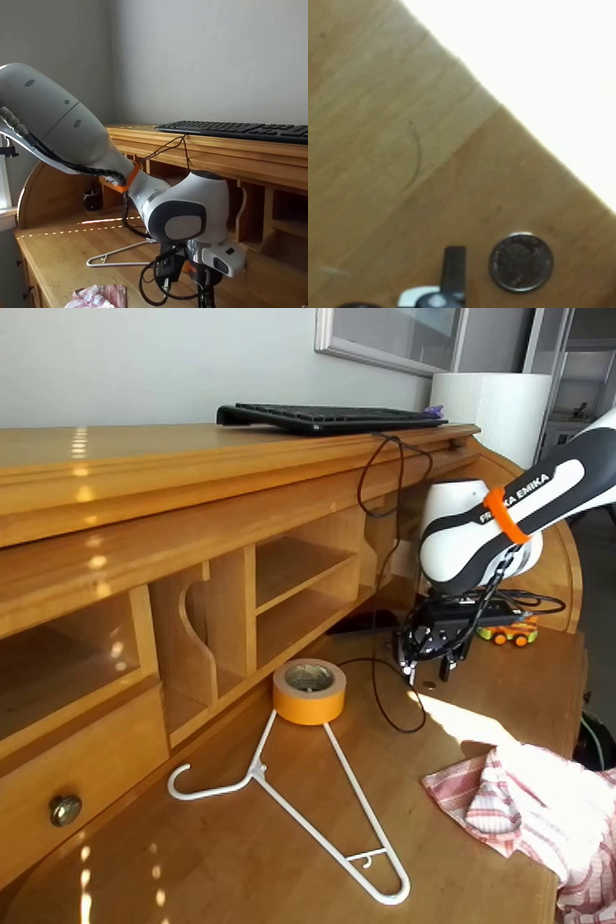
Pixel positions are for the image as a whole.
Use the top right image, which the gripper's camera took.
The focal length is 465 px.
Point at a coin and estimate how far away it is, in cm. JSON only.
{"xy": [521, 264], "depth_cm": 17.6}
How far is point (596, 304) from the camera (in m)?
0.182
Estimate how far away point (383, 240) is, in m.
0.174
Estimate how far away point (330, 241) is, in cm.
17.4
